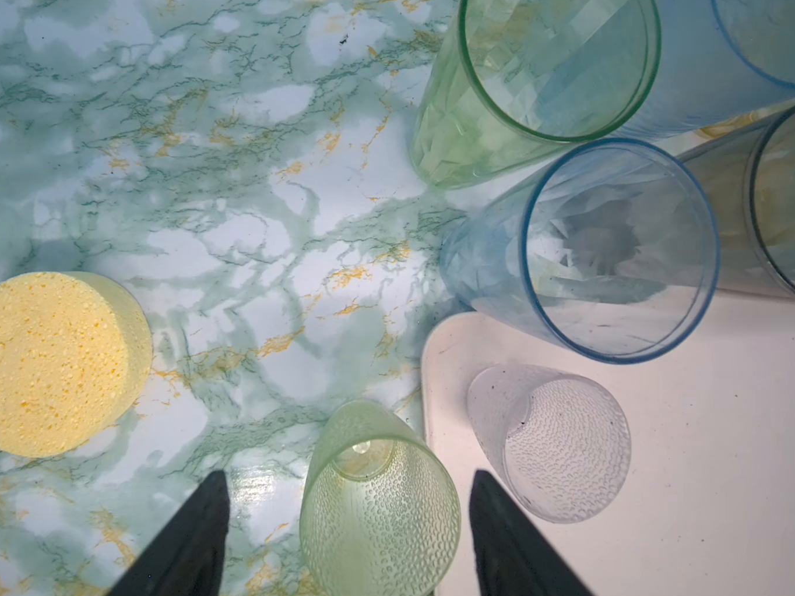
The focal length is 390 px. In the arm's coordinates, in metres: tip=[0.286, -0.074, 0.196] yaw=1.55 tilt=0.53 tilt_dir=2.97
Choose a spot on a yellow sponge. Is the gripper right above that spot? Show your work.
Yellow sponge: pixel (48, 363)
Going straight down, the gripper lands at: (318, 359)
Error right in the image ≈ -0.162 m
Error up in the image ≈ 0.007 m
Image right, in the arm's axes = (cos(yaw), sin(yaw)) = (cos(1.55), sin(1.55)) = (0.021, 1.000)
Image up, in the arm's axes = (-sin(yaw), cos(yaw)) = (-1.000, 0.021)
Move = error right · image right + error up · image up = -0.162 · (0.021, 1.000) + 0.007 · (-1.000, 0.021) = (-0.010, -0.162) m
Target = tip + move = (0.286, -0.074) + (-0.010, -0.162) = (0.276, -0.236) m
Length of the move = √((-0.010)² + (-0.162)²) = 0.162 m
Lined up (within 0.02 m)? 0.162 ≥ 0.02, so no
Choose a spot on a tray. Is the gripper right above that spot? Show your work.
Tray: pixel (732, 545)
Going straight down, the gripper lands at: (318, 359)
Error right in the image ≈ 0.314 m
Error up in the image ≈ -0.139 m
Image right, in the arm's axes = (cos(yaw), sin(yaw)) = (cos(1.55), sin(1.55)) = (0.021, 1.000)
Image up, in the arm's axes = (-sin(yaw), cos(yaw)) = (-1.000, 0.021)
Move = error right · image right + error up · image up = 0.314 · (0.021, 1.000) + (-0.139) · (-1.000, 0.021) = (0.146, 0.311) m
Target = tip + move = (0.286, -0.074) + (0.146, 0.311) = (0.432, 0.237) m
Length of the move = √(0.146² + 0.311²) = 0.344 m
Lined up (within 0.02 m)? 0.344 ≥ 0.02, so no
